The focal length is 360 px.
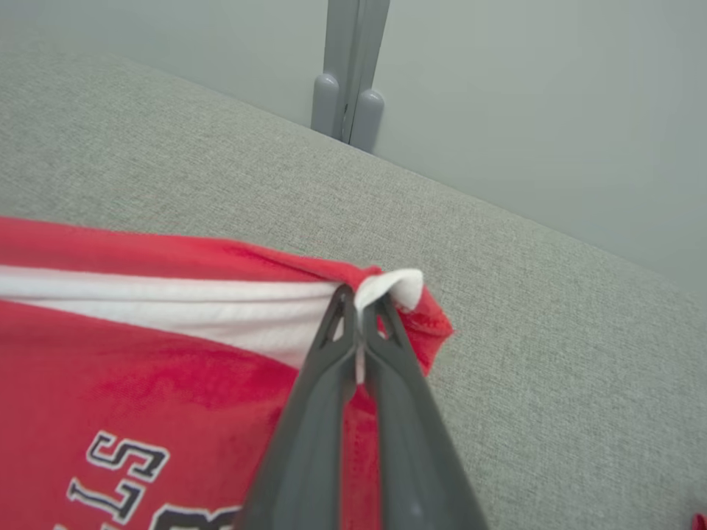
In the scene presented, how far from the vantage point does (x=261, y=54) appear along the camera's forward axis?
21.42 inches

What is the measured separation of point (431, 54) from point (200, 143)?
0.346 metres

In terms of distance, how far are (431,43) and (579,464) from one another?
0.459 metres

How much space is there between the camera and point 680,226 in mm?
502

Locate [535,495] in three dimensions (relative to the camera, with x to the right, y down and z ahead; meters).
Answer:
(0.084, 0.107, 0.167)

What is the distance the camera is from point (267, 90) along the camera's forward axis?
0.590m

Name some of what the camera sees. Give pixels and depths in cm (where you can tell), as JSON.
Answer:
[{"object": "grey post", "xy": [349, 67], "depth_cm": 51.6}, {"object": "red cloth", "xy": [96, 368]}]

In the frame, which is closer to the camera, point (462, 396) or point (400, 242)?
point (462, 396)

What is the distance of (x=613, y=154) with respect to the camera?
18.35 inches

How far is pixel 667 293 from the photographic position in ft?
0.869

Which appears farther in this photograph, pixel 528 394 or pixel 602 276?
pixel 602 276

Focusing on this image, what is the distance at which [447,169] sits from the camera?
584mm

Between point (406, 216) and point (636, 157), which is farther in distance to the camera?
point (636, 157)

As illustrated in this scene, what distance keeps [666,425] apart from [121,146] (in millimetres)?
366

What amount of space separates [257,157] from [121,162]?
8.4 cm

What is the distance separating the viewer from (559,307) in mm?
231

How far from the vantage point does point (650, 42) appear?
36.5 centimetres

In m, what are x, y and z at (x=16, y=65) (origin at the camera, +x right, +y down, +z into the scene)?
(-0.255, -0.151, 0.256)
